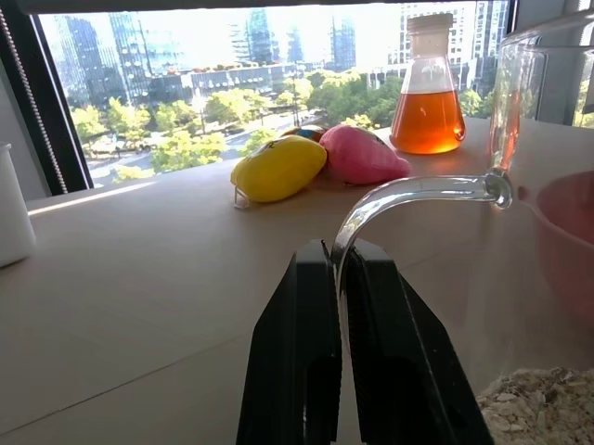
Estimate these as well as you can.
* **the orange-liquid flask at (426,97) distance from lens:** 47.1 cm.
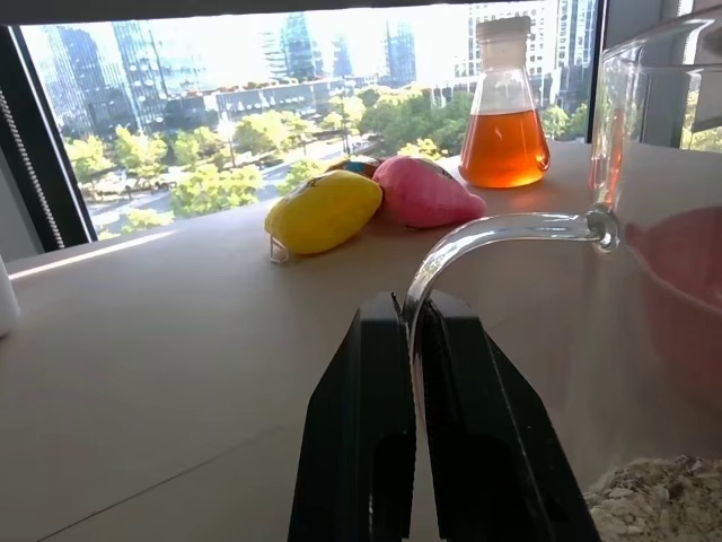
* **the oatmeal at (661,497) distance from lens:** 12.5 cm.
